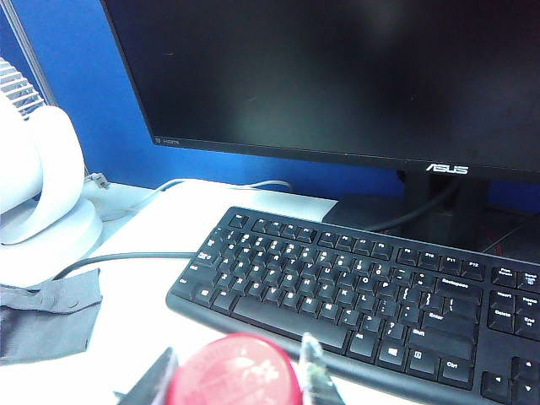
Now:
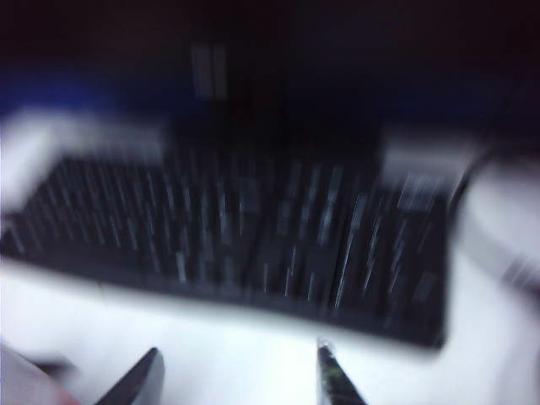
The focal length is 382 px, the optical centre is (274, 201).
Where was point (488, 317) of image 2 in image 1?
out of view
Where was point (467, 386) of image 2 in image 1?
out of view
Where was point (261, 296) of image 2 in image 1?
out of view
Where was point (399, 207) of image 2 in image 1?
out of view
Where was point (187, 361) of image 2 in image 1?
out of view
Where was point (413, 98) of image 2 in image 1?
out of view
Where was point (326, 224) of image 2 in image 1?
out of view
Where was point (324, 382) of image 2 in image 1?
on the gripper
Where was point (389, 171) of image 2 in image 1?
out of view
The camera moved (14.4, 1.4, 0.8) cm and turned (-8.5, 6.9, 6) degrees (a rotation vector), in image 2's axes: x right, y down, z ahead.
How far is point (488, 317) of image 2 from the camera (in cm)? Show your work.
In image 1: out of view, so can't triangulate
Depth ≈ 28.3 cm
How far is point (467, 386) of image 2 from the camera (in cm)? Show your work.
In image 1: out of view, so can't triangulate
Depth ≈ 25.4 cm
